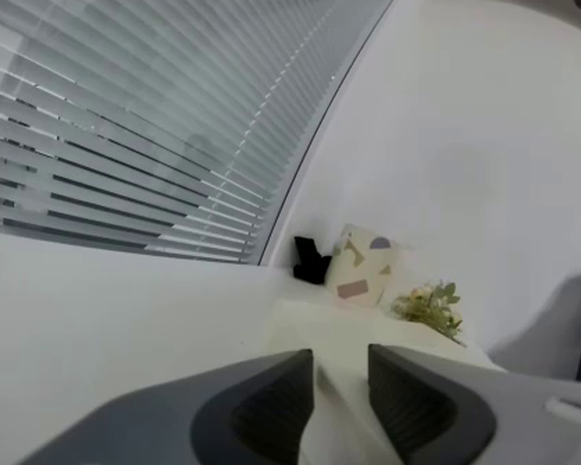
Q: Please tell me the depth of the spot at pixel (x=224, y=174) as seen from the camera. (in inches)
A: 16.5 inches.
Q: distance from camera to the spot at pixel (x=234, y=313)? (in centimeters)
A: 24.1 centimeters.
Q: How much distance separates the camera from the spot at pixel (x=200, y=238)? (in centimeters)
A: 42.1 centimeters.
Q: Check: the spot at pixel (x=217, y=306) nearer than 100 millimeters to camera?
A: No.
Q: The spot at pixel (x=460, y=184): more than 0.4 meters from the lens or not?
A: Yes.
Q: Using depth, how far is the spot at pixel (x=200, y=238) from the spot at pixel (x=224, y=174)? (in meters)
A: 0.136 meters.
